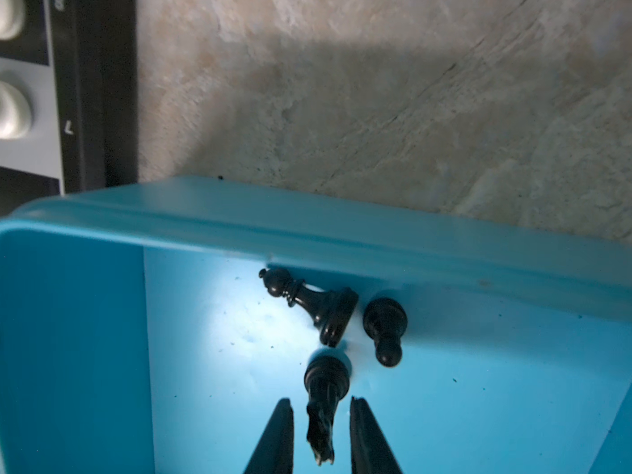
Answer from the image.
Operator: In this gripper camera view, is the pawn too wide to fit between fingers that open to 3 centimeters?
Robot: Nope.
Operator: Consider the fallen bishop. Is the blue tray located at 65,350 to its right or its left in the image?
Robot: Left.
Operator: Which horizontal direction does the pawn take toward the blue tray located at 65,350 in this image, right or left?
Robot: Left.
